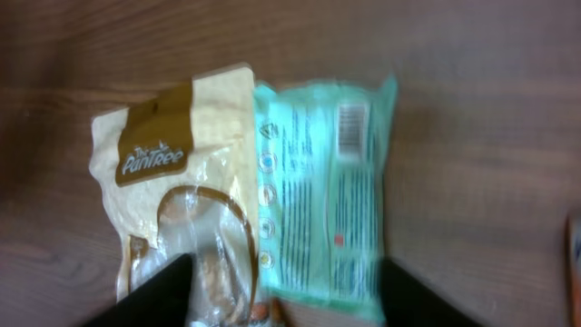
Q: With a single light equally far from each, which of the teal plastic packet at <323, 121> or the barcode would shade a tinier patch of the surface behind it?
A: the barcode
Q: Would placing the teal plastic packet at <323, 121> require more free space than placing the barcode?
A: yes
